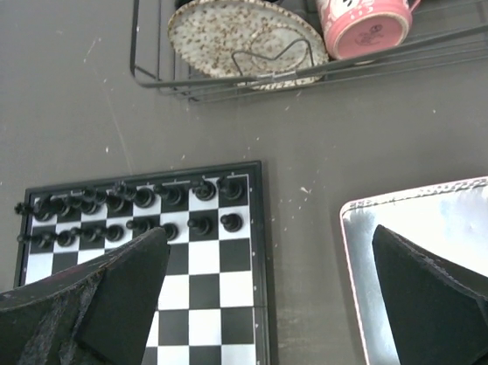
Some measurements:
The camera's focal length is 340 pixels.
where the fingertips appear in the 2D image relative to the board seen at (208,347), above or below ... Above
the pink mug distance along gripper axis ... 24.0 cm
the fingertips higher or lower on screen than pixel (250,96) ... Lower
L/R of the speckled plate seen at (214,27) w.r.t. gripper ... Left
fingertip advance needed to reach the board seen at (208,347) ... 2.0 cm
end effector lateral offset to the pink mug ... Right 8.1 cm
